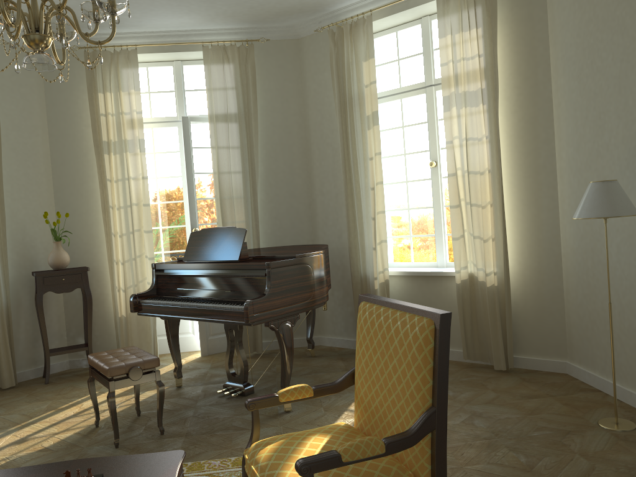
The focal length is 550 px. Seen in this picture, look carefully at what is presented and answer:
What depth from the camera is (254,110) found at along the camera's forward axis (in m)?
6.02

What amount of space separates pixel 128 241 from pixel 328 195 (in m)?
2.22

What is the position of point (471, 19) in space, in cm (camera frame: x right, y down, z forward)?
(132, -189, 475)

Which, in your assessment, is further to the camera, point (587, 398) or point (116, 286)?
point (116, 286)

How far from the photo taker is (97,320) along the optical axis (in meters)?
6.09

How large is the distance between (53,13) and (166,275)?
287 cm

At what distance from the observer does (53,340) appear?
5.95 meters

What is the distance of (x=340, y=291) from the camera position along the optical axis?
6.10m

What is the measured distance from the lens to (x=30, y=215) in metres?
5.81

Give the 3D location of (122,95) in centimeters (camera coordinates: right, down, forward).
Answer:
(-208, -153, 588)

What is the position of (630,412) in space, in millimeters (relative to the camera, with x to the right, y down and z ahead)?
(2089, 1166, 3687)

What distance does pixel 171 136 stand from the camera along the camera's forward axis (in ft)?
21.1

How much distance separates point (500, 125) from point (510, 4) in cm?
102

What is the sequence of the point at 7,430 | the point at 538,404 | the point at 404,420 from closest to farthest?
the point at 404,420, the point at 538,404, the point at 7,430

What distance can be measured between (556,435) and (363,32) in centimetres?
397

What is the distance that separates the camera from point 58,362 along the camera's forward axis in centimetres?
599

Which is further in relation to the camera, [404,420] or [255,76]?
[255,76]

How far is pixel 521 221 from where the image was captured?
4.78 meters

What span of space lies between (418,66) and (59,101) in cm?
387

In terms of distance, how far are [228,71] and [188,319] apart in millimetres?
2968

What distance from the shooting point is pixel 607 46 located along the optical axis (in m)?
3.79

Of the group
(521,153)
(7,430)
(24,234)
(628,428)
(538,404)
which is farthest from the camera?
(24,234)
